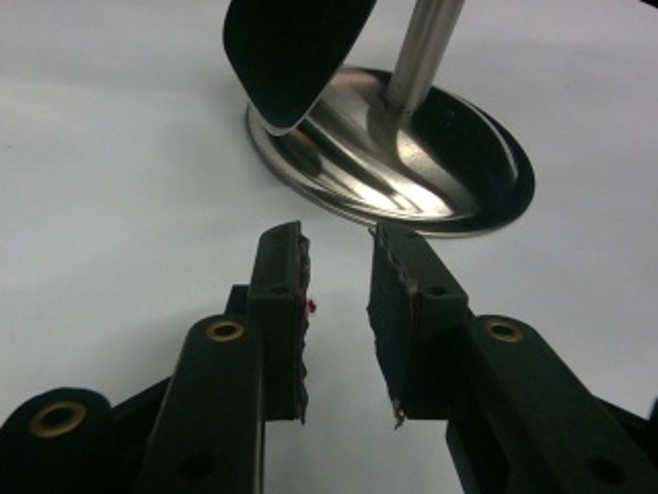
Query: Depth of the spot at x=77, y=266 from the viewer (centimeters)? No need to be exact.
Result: approximately 14 centimeters
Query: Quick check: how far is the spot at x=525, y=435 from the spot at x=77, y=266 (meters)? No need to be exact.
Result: approximately 0.14 meters
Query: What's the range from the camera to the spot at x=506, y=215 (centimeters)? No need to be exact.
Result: approximately 21 centimeters
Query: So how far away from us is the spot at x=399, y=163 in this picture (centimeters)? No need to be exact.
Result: approximately 21 centimeters
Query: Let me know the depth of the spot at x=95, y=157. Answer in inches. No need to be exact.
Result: approximately 7 inches
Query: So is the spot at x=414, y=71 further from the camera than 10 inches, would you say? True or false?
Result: false
